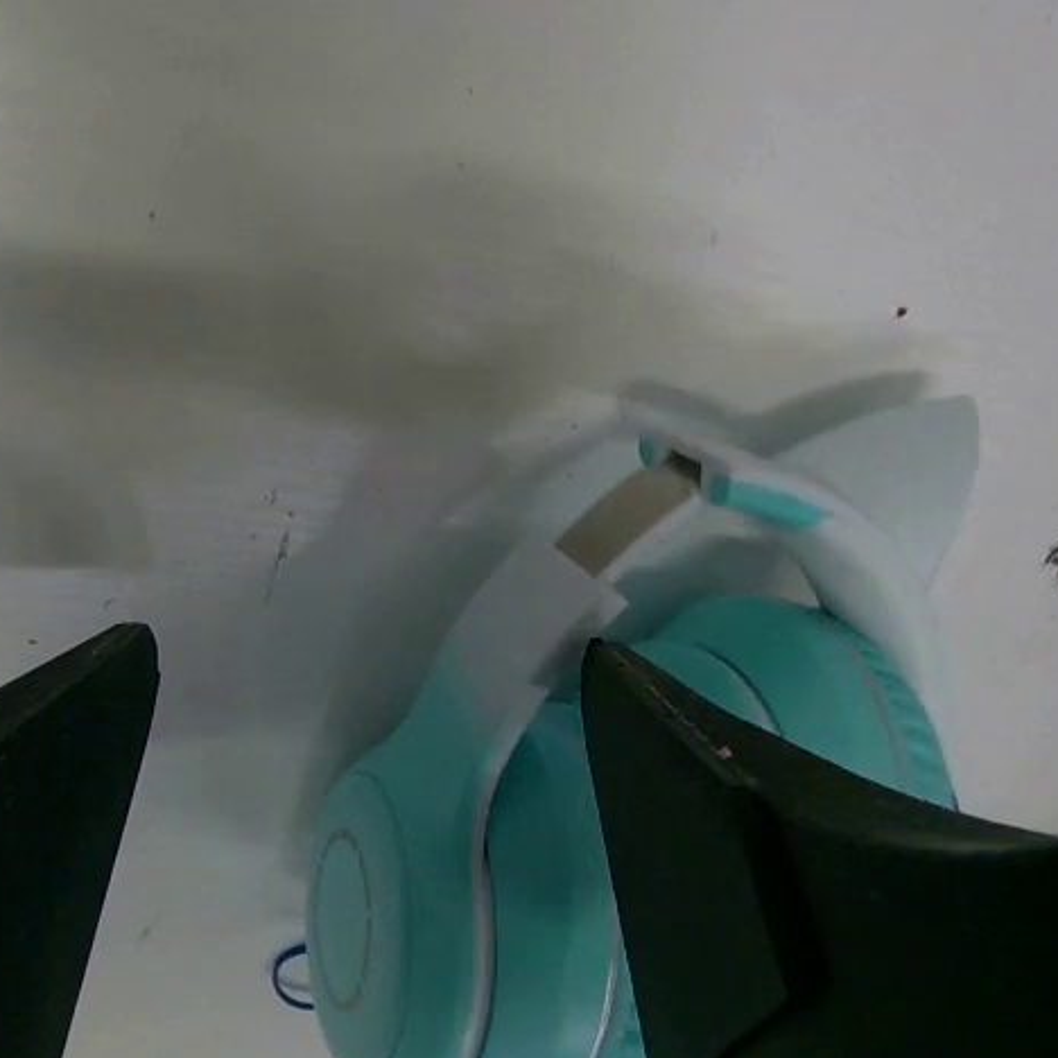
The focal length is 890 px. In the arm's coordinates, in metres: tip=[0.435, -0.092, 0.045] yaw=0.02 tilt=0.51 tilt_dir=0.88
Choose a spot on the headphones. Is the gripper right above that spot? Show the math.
Headphones: pixel (462, 932)
Spot straight below the gripper: (317, 565)
Gap right in the picture ≈ 0.008 m
Gap up in the picture ≈ -0.042 m
Picture right, in the arm's axes = (cos(yaw), sin(yaw)) = (cos(0.02), sin(0.02)) = (1.000, 0.020)
Picture up, in the arm's axes = (-sin(yaw), cos(yaw)) = (-0.020, 1.000)
Move = gap right * picture right + gap up * picture up = 0.008 * (1.000, 0.020) + (-0.042) * (-0.020, 1.000) = (0.009, -0.042) m
Target = tip + move = (0.435, -0.092) + (0.009, -0.042) = (0.444, -0.134) m
Length of the move = sqrt(0.009^2 + (-0.042)^2) = 0.043 m
Lined up (within 0.02 m)? 0.043 >= 0.02, so no
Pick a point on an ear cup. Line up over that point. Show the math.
Ear cup: pixel (835, 695)
Spot straight below the gripper: (317, 565)
Gap right in the picture ≈ 0.087 m
Gap up in the picture ≈ -0.018 m
Picture right, in the arm's axes = (cos(yaw), sin(yaw)) = (cos(0.02), sin(0.02)) = (1.000, 0.020)
Picture up, in the arm's axes = (-sin(yaw), cos(yaw)) = (-0.020, 1.000)
Move = gap right * picture right + gap up * picture up = 0.087 * (1.000, 0.020) + (-0.018) * (-0.020, 1.000) = (0.087, -0.016) m
Target = tip + move = (0.435, -0.092) + (0.087, -0.016) = (0.522, -0.108) m
Length of the move = sqrt(0.087^2 + (-0.016)^2) = 0.088 m
Lined up before moving (within 0.02 m)? 0.088 >= 0.02, so no
